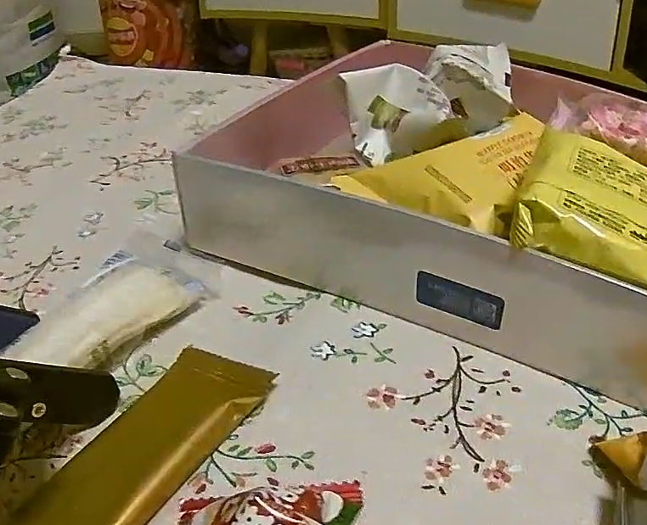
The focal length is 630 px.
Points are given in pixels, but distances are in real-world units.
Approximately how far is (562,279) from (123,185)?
0.800 feet

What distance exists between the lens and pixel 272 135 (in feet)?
0.992

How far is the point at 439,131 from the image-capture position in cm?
25.9

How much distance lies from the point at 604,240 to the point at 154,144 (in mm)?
282

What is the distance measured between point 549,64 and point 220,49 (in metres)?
0.673

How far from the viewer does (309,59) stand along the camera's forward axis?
1.179 m

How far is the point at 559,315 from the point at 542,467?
0.159 ft

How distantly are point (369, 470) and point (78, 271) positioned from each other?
0.170m

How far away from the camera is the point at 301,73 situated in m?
1.207

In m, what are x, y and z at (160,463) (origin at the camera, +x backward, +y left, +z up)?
(-0.171, 0.047, -0.057)

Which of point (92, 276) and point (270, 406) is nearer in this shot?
point (270, 406)

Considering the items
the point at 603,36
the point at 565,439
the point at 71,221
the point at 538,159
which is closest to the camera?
the point at 565,439

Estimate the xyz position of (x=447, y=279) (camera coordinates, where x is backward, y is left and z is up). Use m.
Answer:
(-0.207, -0.041, -0.005)

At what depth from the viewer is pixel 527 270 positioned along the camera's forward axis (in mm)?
189

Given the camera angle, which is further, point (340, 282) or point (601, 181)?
point (340, 282)

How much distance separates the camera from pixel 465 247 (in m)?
0.197

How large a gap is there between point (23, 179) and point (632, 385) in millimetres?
350

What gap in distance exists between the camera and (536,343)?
20.1 centimetres

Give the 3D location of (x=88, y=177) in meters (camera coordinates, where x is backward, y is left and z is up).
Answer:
(-0.350, 0.135, 0.054)

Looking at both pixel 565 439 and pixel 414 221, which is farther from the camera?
pixel 414 221

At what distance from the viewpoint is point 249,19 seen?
3.758 feet

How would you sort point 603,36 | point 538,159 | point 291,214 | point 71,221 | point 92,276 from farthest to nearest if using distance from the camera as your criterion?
point 603,36 → point 71,221 → point 92,276 → point 291,214 → point 538,159

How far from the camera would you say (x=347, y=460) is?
17.7cm
